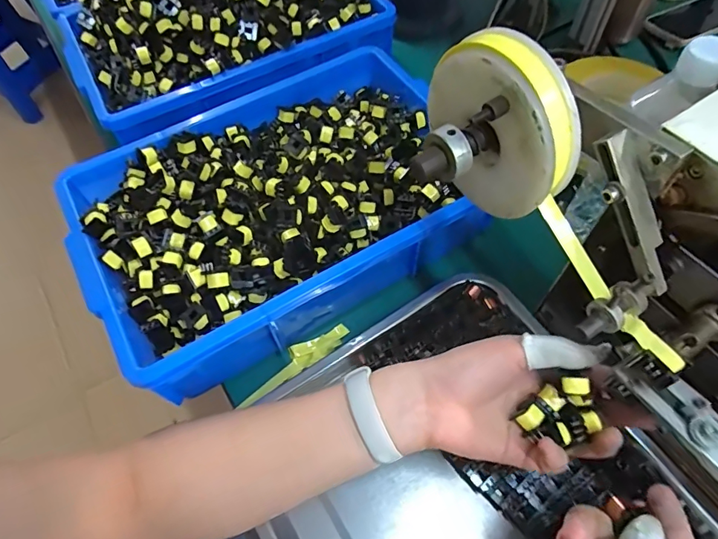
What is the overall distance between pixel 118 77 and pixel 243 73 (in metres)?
0.14

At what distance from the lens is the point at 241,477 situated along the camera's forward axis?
0.31 meters

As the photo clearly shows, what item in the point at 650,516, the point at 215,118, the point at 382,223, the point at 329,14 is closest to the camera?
the point at 650,516

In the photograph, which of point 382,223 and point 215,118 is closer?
point 382,223

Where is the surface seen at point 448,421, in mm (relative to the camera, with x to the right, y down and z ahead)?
(58, 100, 300)

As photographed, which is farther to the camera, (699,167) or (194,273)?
(194,273)

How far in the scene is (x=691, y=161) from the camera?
232mm

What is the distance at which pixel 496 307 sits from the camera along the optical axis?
1.399 feet

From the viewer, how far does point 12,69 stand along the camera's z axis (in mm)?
1665

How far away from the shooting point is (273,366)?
0.43 metres

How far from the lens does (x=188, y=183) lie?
41.1 cm

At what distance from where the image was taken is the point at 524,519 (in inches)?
13.98

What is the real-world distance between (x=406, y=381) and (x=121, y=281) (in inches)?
10.24

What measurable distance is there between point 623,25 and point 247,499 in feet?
2.40

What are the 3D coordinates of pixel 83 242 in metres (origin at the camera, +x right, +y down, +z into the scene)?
(-0.236, -0.023, 0.392)

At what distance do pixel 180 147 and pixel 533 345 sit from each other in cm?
35.6

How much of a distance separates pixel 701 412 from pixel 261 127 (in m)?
0.46

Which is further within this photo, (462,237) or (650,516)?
(462,237)

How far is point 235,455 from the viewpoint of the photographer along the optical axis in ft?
1.04

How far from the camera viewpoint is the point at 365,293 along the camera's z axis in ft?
1.49

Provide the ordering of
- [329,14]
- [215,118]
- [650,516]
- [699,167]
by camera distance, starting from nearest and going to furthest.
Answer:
[699,167] → [650,516] → [215,118] → [329,14]

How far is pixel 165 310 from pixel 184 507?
0.518ft

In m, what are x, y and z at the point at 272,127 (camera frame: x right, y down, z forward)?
(-0.092, -0.151, 0.487)
